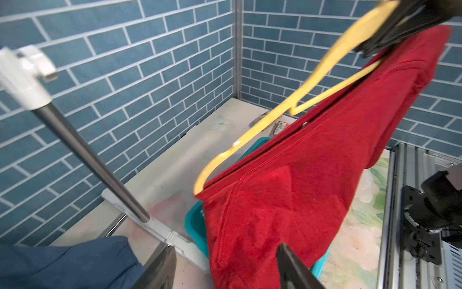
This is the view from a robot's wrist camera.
Is the red shirt at (287, 200) within a radius of 50 cm around the gripper fingertips? Yes or no?
Answer: yes
